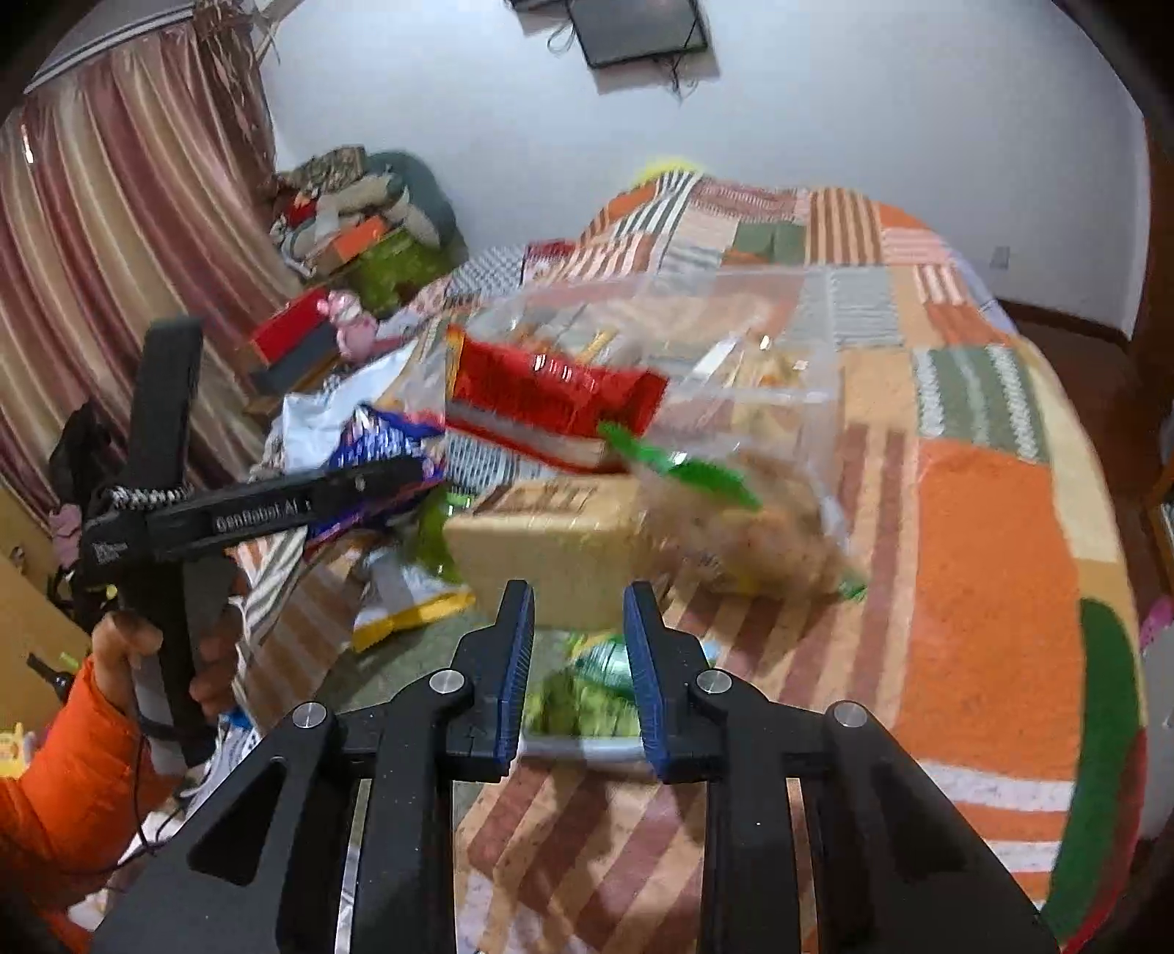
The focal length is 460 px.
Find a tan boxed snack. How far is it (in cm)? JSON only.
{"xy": [569, 534], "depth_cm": 14.9}
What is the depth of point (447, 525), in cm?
16.9
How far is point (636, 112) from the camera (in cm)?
112.1
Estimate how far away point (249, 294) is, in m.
1.362
